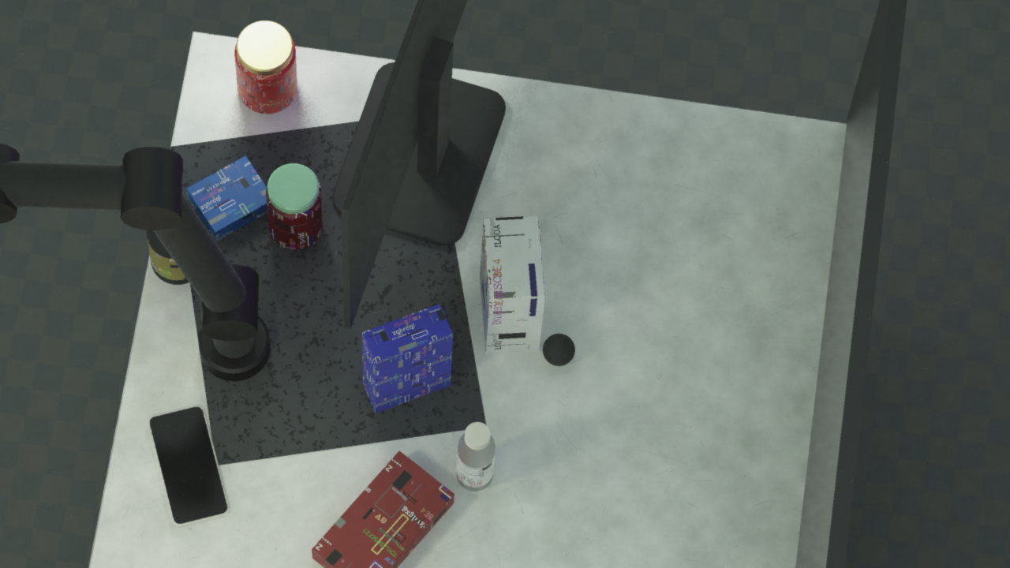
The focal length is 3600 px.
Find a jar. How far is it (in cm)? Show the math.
Location: (294, 207)
Edges: (267, 207), (321, 205)
Size in pixels = √((321 − 267)² + (207 − 205)²) = 54 px
True size ≈ 6.5 cm
Depth = focal length × true size / size in pixels = 3600 × 6.5 / 54 = 433.3 cm
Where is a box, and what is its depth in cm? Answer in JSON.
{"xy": [511, 284], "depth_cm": 422.6}
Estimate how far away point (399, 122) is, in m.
4.174
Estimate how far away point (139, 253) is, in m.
5.103
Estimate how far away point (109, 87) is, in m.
5.202
